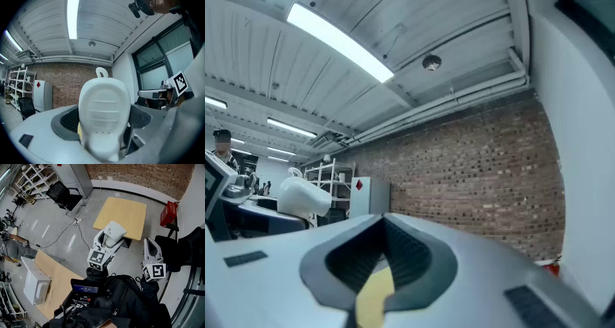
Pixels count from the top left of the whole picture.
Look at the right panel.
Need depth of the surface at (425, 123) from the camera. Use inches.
It's roughly 88.5 in from the lens.
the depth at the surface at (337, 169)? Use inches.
Its depth is about 121.1 in.
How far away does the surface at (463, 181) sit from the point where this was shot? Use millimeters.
That's 1790 mm.
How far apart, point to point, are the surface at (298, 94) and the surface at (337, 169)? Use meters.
Best guess: 2.029 m.
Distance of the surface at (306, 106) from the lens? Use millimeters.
That's 1909 mm.
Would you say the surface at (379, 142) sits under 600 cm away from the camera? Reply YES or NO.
YES.
